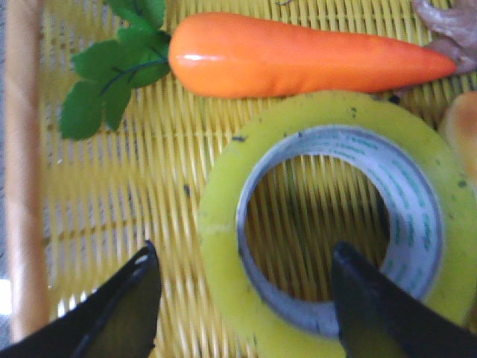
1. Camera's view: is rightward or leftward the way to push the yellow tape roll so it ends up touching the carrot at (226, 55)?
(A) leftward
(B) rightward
(A) leftward
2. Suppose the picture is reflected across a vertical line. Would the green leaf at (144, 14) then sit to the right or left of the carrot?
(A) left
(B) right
(B) right
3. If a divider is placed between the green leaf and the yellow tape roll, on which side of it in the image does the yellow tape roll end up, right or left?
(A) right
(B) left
(A) right
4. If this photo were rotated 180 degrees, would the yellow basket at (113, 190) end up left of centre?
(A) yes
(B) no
(B) no
